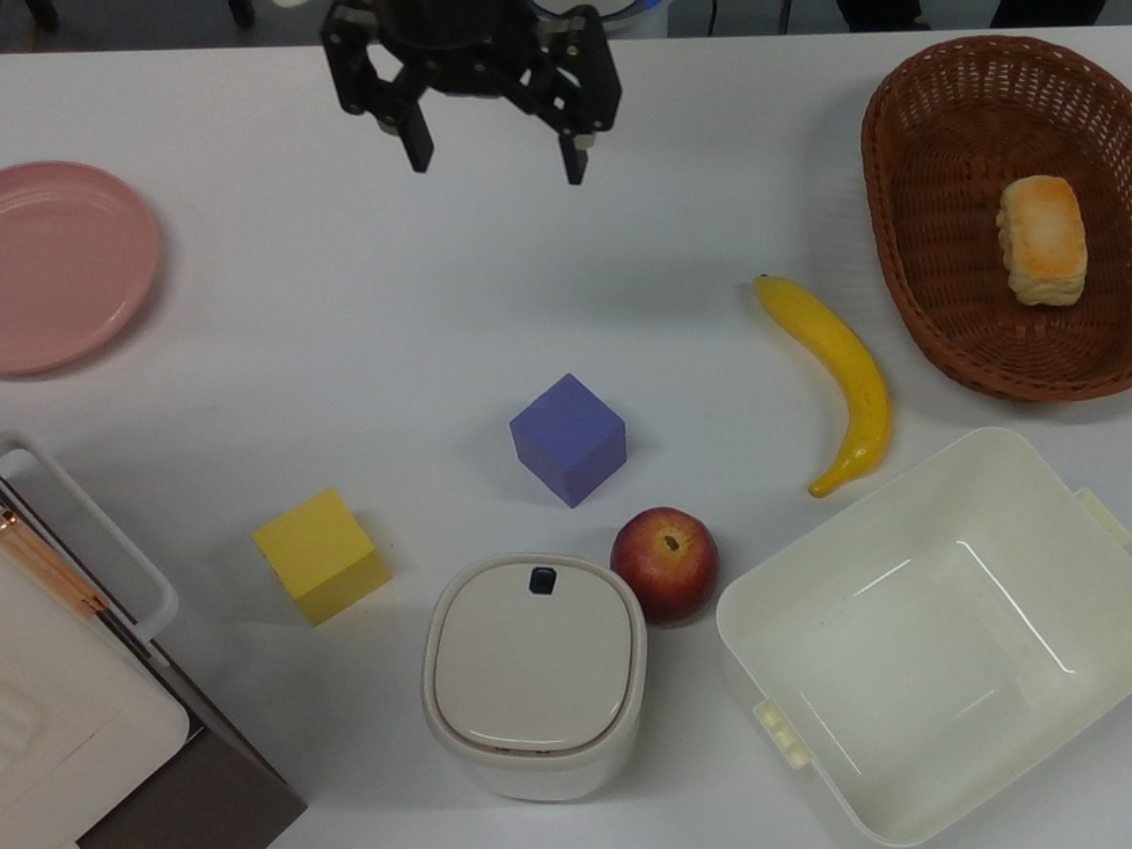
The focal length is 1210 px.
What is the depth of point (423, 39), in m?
0.56
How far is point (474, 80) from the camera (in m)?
0.62
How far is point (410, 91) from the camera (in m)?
0.62
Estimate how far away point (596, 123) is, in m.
0.63
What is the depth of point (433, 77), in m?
0.61
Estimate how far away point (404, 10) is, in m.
0.55
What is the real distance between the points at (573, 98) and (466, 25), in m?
0.09
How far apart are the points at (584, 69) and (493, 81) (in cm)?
4.7
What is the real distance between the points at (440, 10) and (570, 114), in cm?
9.9
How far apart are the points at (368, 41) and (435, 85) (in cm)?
3.9
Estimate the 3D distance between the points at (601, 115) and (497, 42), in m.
0.06
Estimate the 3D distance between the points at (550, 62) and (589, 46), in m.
0.04
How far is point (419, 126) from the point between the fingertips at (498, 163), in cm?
4.8
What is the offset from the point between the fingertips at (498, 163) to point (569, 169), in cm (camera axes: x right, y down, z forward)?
4.2, 1.0, -2.3
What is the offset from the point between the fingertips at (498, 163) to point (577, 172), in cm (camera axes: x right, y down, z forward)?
4.6, 1.0, -1.6
